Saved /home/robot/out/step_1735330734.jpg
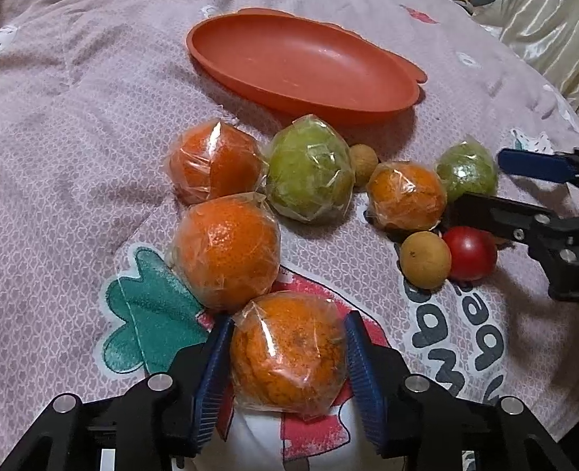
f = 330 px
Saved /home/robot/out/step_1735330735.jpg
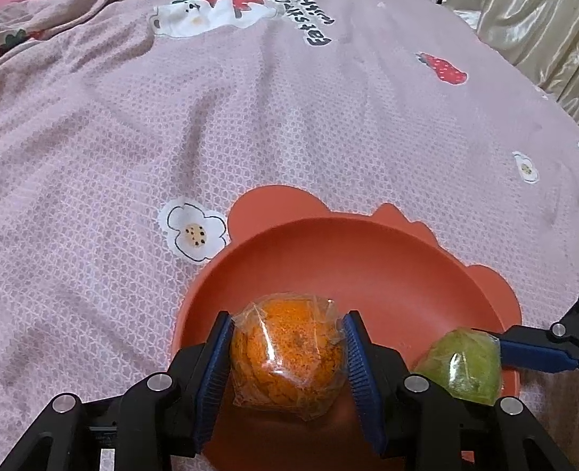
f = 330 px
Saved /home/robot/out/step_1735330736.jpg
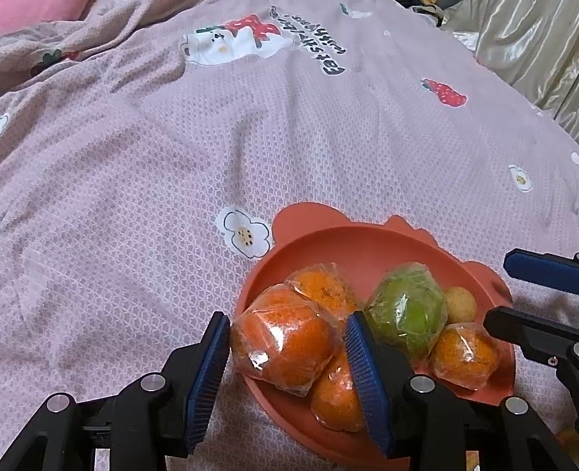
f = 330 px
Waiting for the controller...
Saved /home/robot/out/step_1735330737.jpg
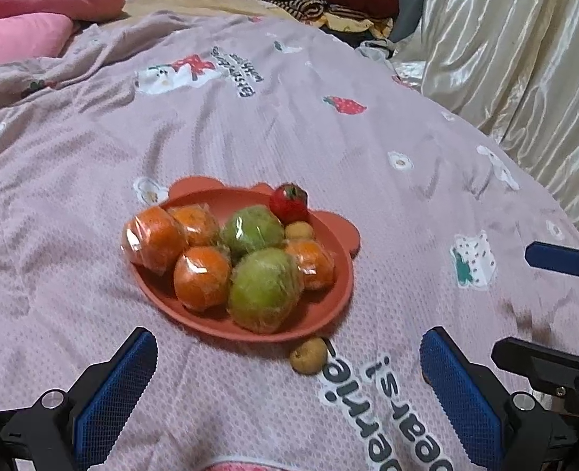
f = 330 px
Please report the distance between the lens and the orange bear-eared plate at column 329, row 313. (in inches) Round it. about 8 inches
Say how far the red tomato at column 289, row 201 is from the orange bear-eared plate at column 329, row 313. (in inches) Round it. about 3 inches
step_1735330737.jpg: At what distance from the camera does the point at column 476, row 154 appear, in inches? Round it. about 17 inches
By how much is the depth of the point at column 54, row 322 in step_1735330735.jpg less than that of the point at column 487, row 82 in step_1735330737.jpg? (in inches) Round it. 43 inches
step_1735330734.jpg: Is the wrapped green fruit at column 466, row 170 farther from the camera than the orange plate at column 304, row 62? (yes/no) no
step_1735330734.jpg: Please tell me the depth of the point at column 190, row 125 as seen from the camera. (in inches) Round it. about 6 inches
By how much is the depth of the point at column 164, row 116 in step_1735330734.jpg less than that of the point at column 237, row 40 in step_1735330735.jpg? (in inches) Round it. 3 inches
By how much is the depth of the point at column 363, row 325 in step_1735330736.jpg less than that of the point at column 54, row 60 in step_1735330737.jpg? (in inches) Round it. 11 inches
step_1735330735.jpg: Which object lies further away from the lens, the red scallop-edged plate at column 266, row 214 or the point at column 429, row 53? the point at column 429, row 53
